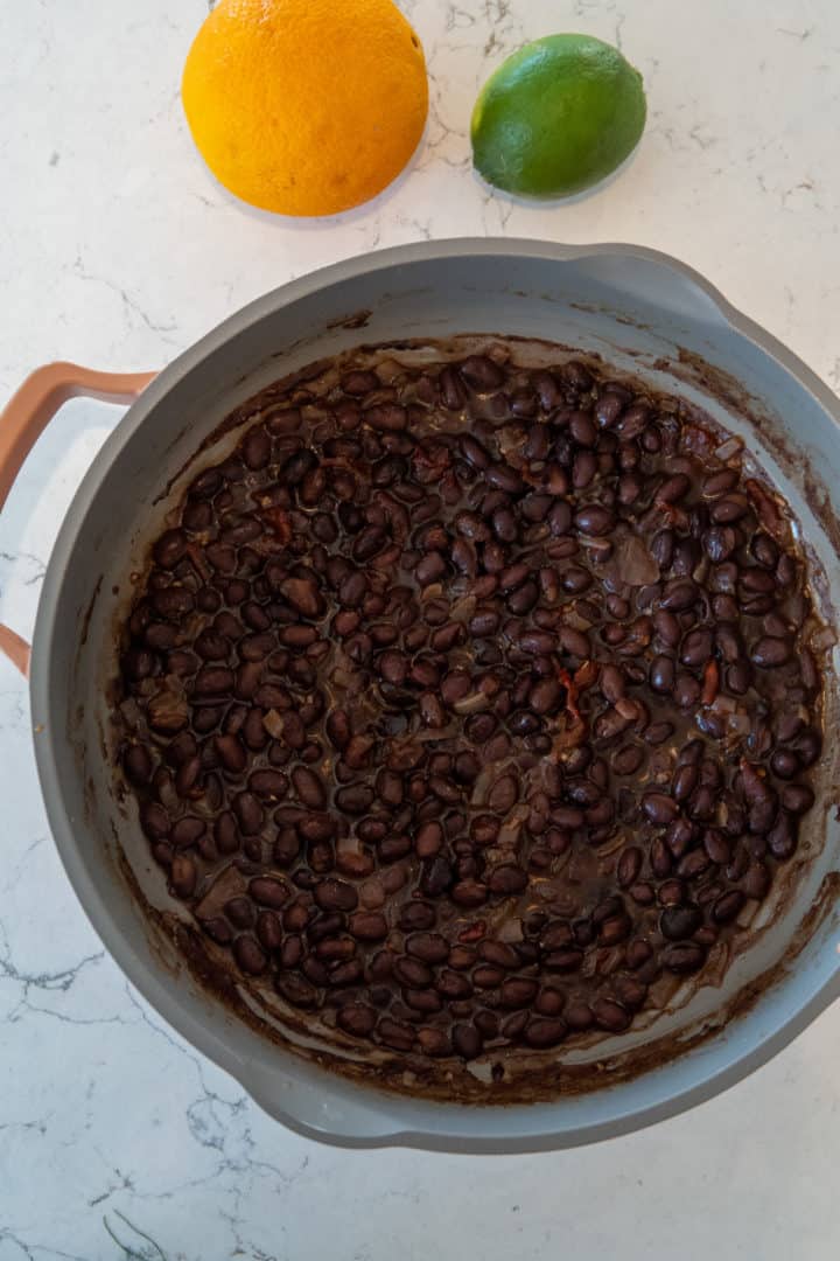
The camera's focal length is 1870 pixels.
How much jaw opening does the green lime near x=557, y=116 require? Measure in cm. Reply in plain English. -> The green lime near x=557, y=116 has a width of 4.9 cm.
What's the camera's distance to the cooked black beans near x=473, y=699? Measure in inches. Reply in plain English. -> Seen from the camera, the cooked black beans near x=473, y=699 lies at a depth of 25.0 in.
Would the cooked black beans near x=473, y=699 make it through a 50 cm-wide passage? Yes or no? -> yes
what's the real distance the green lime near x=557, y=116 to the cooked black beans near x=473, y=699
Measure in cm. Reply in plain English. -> The distance of the green lime near x=557, y=116 from the cooked black beans near x=473, y=699 is about 19.4 cm.
